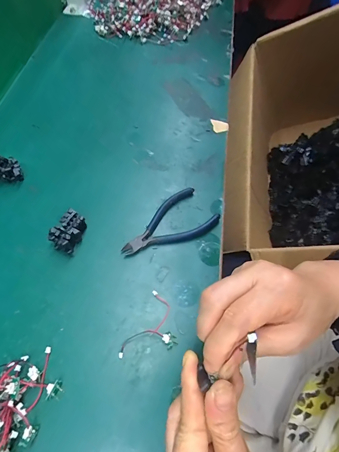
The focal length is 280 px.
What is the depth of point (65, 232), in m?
0.30
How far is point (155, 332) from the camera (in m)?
0.26
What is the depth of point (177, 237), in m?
0.33
